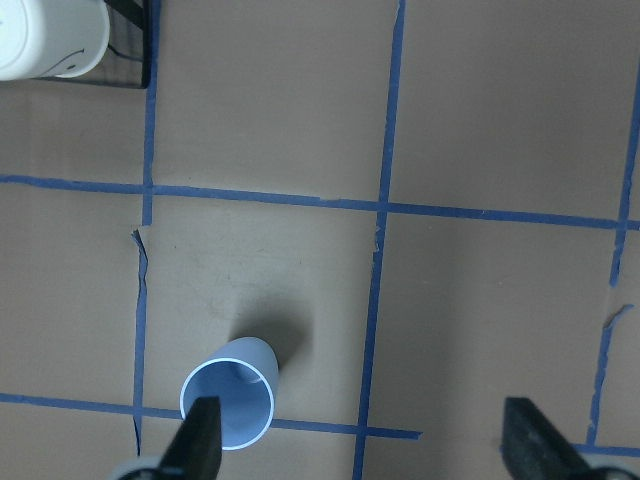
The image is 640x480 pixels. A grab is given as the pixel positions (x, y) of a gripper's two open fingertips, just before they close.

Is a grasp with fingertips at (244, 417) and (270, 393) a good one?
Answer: No

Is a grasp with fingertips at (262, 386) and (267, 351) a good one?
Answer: No

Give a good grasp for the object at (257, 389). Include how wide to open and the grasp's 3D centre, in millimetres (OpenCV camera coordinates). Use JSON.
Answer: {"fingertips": [[189, 365], [280, 412]], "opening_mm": 90, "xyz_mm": [-76, 128, 405]}

